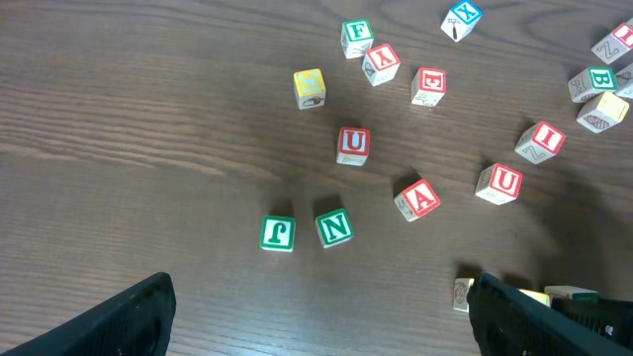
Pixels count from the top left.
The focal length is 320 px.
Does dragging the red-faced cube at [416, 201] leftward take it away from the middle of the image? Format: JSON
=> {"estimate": "no"}
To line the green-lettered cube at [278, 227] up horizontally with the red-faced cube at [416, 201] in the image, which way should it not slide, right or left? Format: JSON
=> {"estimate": "left"}
